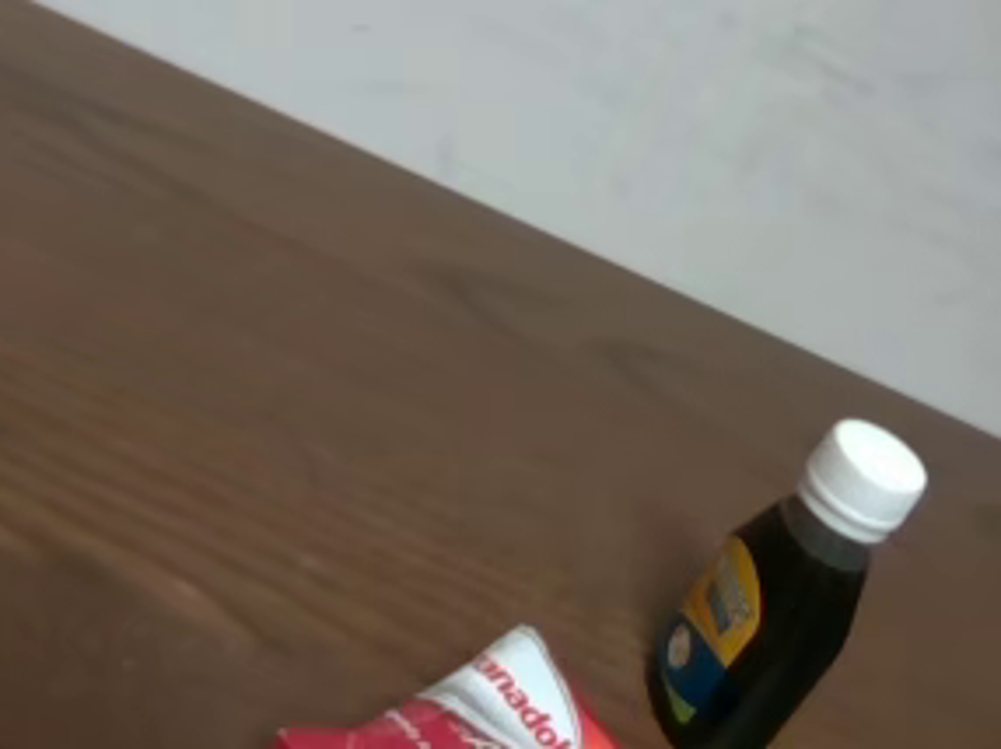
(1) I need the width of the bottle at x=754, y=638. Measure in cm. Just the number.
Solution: 4
